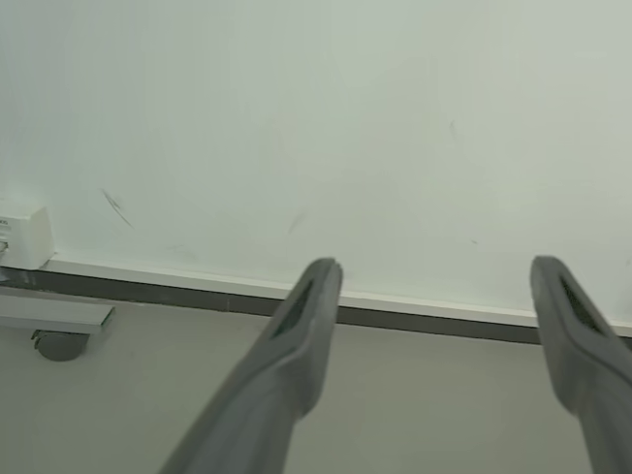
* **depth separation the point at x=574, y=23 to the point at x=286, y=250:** 23.5 centimeters.
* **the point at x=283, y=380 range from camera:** 8.1 centimeters.
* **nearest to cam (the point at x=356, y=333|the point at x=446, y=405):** The point at x=446, y=405.
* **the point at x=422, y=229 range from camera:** 72.1 centimeters.
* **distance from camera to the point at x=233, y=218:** 75.7 centimeters.
